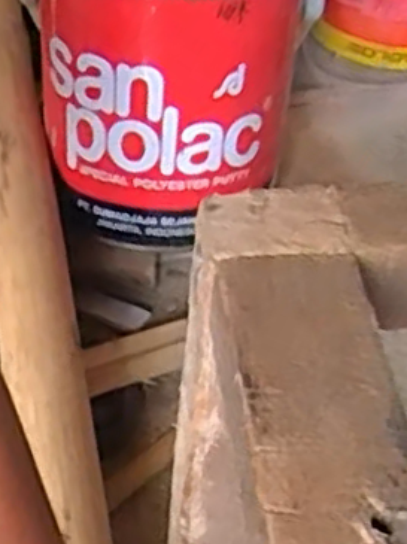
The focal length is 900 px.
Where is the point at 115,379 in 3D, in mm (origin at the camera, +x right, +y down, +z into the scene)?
(-49, 60, 498)

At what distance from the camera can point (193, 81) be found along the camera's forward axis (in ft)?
1.65

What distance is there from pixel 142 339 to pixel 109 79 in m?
0.14

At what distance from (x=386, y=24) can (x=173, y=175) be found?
0.32m

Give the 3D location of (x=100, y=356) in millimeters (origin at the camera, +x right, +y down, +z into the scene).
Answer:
(-58, 48, 503)

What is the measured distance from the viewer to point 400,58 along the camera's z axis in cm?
76.9

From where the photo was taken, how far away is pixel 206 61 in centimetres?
49.5

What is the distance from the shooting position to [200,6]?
0.47 m

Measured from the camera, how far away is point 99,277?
1.786 feet

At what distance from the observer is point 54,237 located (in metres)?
0.50

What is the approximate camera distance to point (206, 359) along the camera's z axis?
0.753 feet

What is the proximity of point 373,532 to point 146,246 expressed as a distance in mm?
409

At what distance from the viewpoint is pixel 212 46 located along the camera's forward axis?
1.609 ft

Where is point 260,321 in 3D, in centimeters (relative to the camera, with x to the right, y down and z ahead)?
(1.2, 1.0, 18.8)

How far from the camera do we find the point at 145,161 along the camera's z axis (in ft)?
1.71

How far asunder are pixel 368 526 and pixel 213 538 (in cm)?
15.9
